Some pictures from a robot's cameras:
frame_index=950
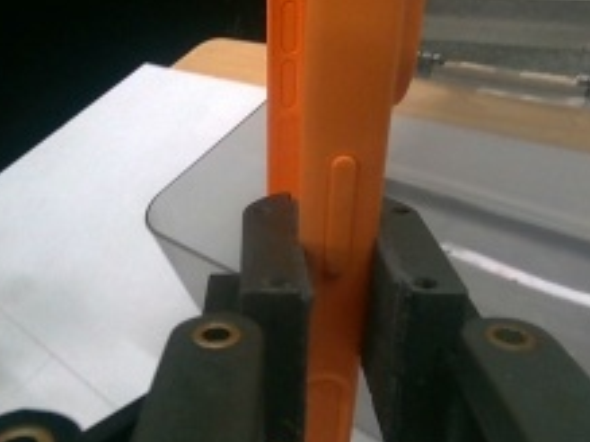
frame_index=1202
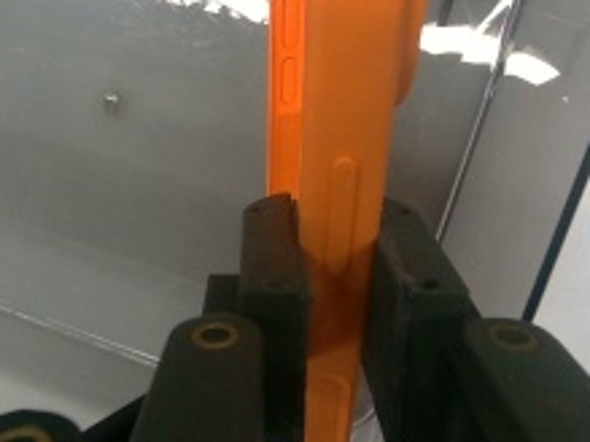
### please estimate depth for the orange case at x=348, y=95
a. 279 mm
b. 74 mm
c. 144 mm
b

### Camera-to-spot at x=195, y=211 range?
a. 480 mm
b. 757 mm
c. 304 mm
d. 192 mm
d

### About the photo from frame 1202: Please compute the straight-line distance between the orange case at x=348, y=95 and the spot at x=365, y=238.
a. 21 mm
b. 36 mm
a

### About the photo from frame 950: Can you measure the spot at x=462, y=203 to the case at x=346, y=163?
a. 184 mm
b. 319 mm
b

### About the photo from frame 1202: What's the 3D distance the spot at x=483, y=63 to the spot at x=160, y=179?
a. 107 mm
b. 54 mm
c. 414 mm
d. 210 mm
a

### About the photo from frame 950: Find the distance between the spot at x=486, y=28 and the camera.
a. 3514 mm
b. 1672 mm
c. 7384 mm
b

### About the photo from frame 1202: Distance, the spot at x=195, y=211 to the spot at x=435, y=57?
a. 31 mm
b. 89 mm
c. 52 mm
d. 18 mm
b

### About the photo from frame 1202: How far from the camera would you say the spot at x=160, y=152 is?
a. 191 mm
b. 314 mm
a

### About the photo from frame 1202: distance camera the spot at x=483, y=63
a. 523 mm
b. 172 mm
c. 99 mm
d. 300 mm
b

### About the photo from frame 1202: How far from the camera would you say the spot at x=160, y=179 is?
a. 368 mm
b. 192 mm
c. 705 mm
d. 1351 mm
b

